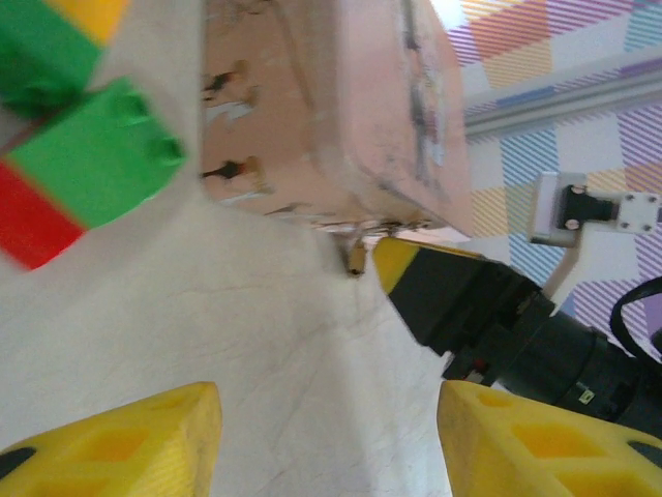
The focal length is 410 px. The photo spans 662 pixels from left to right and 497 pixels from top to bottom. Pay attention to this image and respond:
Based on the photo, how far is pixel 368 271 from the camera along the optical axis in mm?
369

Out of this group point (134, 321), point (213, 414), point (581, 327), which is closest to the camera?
point (213, 414)

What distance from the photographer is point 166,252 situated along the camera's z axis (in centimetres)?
18.4

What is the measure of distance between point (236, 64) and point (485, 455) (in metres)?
0.196

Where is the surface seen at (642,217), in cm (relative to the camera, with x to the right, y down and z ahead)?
(15.6, -1.6, 19.8)

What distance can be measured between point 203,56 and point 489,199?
2.067 ft

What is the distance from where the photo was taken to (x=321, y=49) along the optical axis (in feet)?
0.565

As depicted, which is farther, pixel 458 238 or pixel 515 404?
pixel 458 238

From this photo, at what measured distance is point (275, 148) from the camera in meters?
0.179

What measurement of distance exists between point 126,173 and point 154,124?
0.69 inches

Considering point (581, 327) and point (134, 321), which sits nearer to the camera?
point (134, 321)

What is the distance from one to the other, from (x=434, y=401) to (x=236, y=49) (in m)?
0.455

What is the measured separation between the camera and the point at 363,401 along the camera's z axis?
1.108ft

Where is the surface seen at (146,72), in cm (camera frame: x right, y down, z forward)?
(-8.2, -8.1, 18.4)

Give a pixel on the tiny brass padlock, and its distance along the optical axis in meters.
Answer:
(355, 259), 0.321 meters

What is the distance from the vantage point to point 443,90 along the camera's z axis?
314 mm

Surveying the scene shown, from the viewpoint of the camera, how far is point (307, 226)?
0.281 meters

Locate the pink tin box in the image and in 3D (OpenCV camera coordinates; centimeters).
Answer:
(382,113), at (2.8, -6.7, 19.9)

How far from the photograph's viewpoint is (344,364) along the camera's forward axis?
31.7 cm
